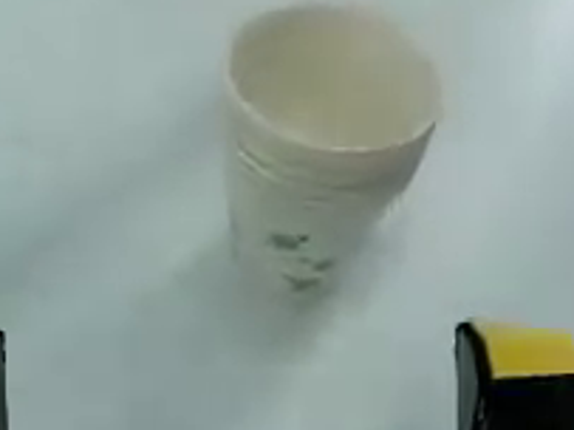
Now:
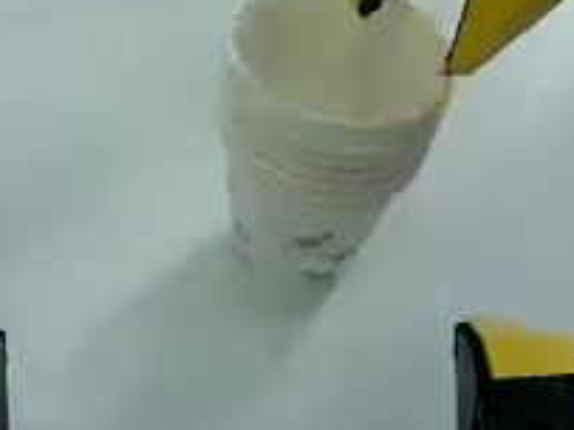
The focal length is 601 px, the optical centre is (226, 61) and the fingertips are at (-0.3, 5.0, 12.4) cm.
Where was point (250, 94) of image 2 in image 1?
[245, 114]
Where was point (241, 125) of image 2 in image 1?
[239, 138]
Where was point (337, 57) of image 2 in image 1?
[330, 82]
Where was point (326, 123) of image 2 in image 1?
[320, 155]
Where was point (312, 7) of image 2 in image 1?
[305, 33]
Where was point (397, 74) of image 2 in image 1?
[388, 97]
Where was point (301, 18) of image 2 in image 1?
[295, 44]
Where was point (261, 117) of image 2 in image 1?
[258, 130]
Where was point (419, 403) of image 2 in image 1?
[421, 404]
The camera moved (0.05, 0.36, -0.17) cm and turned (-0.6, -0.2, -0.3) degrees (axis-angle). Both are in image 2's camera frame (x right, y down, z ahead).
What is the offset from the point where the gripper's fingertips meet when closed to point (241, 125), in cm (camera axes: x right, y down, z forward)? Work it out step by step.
Same point in image 1: (239, 138)
Lens distortion: small
Corrected for the turn = (239, 138) rotated by (0.6, 0.2, 0.3) degrees = (241, 132)
Disparity in y = 132 - 125 = 7 px, too small to triangulate
Depth ≈ 20.1 cm
Right of the camera = (x - centre x) · depth / focal length = (241 - 226) · 20.1 / 601 = 0.5 cm
Down from the camera = (y - centre y) · depth / focal length = (125 - 61) · 20.1 / 601 = 2.1 cm
From the fingertips = (right, down, depth) - fingertips = (0.5, 2.1, 20.1) - (-0.3, 5.0, 12.4) = (0.8, -2.9, 7.7) cm
Would closing now pinch that exact spot? no
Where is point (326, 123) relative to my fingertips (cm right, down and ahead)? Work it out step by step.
Same point in image 1: (320, 155)
Lens distortion: too large to triangulate
Depth ≈ 18.0 cm
Right of the camera = (x - centre x) · depth / focal length = (326 - 226) · 18.0 / 601 = 3.0 cm
Down from the camera = (y - centre y) · depth / focal length = (123 - 61) · 18.0 / 601 = 1.9 cm
From the fingertips = (right, down, depth) - fingertips = (3.0, 1.9, 18.0) - (-0.3, 5.0, 12.4) = (3.3, -3.1, 5.6) cm
Would closing now pinch that exact spot? no
